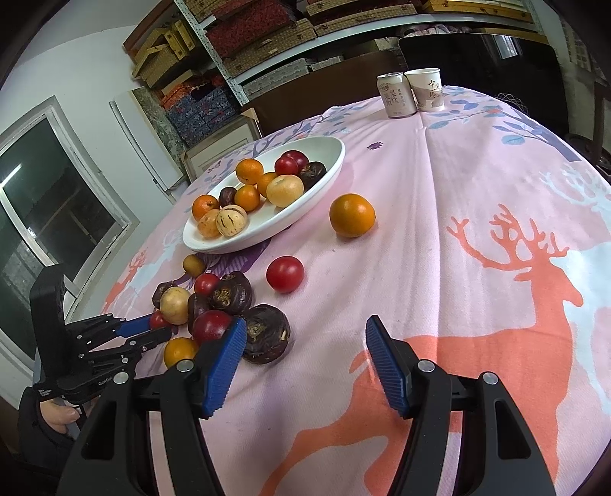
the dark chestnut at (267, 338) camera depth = 0.144 m
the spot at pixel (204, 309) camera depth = 0.182 m
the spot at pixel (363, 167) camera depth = 0.281 m
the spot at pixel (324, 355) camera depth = 0.137 m
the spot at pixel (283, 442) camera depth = 0.104 m
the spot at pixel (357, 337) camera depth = 0.136 m
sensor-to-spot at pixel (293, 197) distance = 0.253 m
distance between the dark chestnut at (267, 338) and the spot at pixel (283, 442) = 0.068 m
